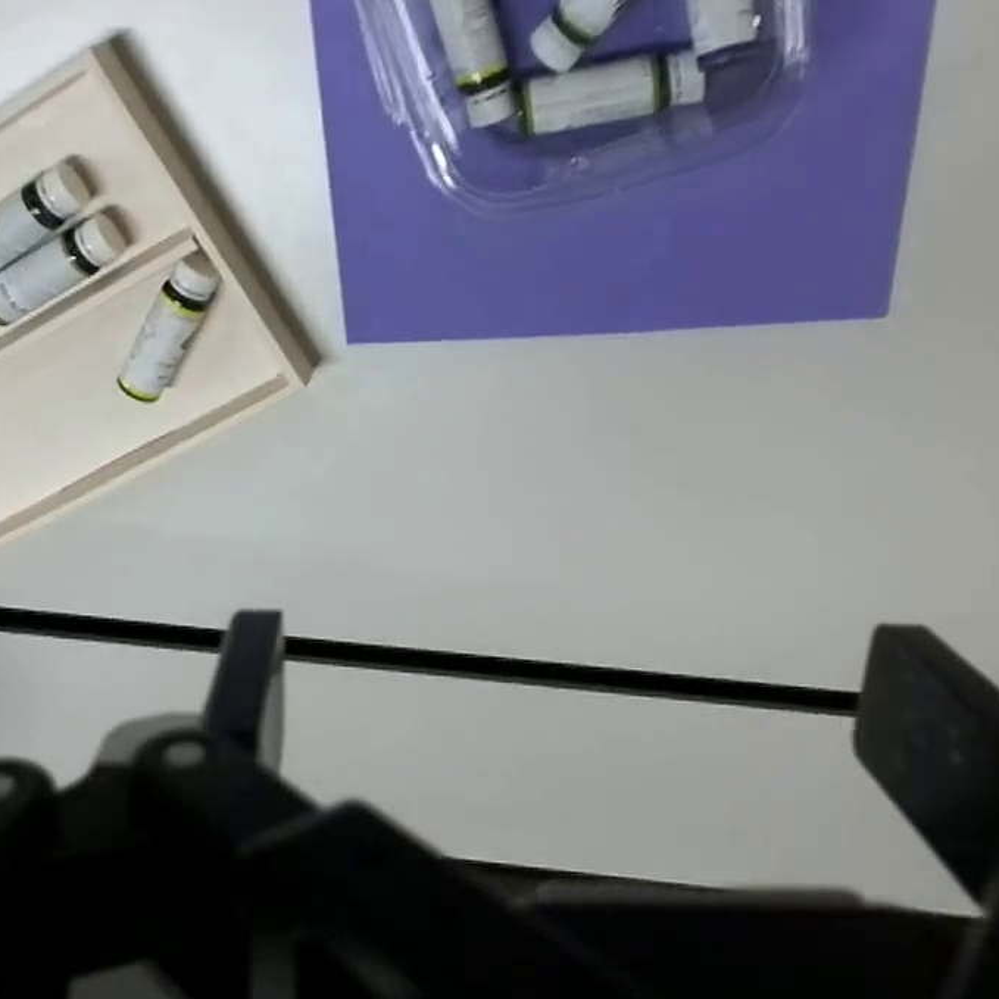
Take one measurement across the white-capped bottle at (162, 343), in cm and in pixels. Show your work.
Actual size ≈ 8.1 cm
Opposite edges: (135, 399), (205, 256)
Size in pixels = √((205 − 135)² + (399 − 256)²) = 159 px
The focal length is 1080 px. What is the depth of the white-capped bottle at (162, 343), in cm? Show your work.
Depth = focal length × actual size / size in pixels = 1080 × 8.1 / 159 = 55.0 cm
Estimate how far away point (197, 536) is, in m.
0.621
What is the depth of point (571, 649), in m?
0.634
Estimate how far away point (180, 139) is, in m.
0.507
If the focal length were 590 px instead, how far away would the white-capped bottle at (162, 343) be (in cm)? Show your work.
Depth = focal length × actual size / size in pixels = 590 × 8.1 / 159 = 30.1 cm
